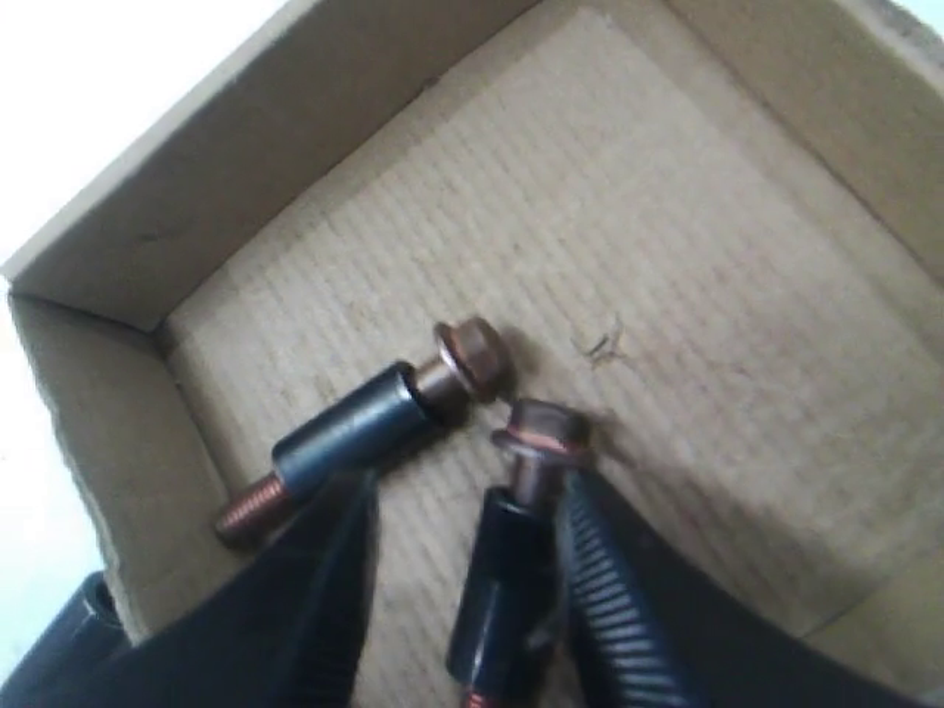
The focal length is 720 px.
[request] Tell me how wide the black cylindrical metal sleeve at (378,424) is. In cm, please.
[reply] 1.6 centimetres
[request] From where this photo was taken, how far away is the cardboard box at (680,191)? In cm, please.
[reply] 15.4 centimetres
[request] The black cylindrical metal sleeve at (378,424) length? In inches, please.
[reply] 1.3 inches
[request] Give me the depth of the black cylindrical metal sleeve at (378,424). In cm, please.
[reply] 14.8 centimetres
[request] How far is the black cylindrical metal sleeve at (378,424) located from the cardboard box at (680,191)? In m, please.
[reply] 0.080 metres
